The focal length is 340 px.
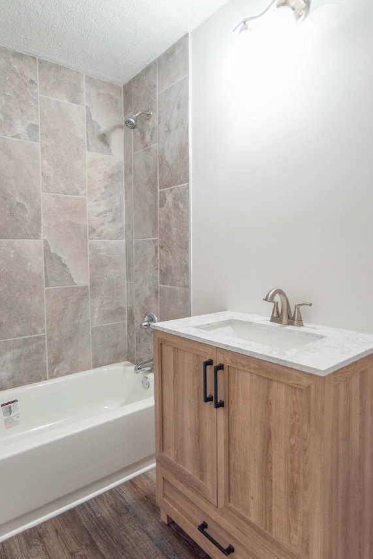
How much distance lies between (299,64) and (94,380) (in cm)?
221

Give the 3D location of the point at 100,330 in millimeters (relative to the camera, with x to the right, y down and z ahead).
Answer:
(-640, 376, 2496)

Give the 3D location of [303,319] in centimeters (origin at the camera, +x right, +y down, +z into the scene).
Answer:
(49, 17, 146)

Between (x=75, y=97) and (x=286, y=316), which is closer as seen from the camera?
(x=286, y=316)

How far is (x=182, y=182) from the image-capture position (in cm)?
202

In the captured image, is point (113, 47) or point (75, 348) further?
point (75, 348)

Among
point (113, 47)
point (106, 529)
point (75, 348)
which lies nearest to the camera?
point (106, 529)

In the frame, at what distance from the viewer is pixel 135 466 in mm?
1884

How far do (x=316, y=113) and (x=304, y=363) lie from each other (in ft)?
3.35

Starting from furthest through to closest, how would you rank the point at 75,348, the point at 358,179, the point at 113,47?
the point at 75,348 > the point at 113,47 > the point at 358,179

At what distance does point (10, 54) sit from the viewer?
1.99 m

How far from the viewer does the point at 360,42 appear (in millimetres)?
1222

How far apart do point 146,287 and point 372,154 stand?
158cm

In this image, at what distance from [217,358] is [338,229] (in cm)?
68

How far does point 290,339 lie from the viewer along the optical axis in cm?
138

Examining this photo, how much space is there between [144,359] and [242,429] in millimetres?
1428

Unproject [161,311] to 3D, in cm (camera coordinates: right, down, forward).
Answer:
(-17, 22, 227)

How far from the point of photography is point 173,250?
212 centimetres

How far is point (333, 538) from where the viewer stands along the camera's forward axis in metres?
0.97

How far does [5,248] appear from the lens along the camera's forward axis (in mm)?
2047

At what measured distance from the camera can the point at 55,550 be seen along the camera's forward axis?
1.38 metres

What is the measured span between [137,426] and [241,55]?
197 cm

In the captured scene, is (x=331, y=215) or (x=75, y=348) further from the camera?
(x=75, y=348)
